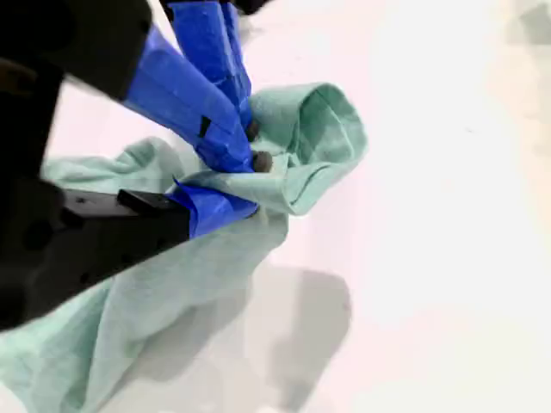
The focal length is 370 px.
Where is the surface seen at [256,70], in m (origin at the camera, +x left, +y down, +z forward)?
(0.034, -0.129, 0.338)

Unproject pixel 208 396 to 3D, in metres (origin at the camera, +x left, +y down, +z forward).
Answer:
(0.040, 0.102, 0.178)

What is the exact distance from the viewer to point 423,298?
0.622 ft

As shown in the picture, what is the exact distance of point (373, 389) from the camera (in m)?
0.169

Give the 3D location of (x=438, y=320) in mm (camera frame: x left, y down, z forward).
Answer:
(-70, 65, 182)

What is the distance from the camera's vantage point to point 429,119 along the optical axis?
0.268m

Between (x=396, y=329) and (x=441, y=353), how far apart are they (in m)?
0.022

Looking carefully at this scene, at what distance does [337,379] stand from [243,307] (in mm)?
62

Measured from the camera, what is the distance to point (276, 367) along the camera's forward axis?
18.1cm

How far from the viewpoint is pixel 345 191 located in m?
0.239

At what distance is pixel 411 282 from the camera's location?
19.6cm

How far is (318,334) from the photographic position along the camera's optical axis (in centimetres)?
18.7

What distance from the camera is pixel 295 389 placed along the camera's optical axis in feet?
0.571

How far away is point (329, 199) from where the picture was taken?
23.7 centimetres

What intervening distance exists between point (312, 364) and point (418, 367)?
0.049 m

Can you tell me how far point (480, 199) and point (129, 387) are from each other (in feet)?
0.717

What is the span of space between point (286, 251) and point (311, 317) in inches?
1.72

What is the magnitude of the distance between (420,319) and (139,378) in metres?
0.142
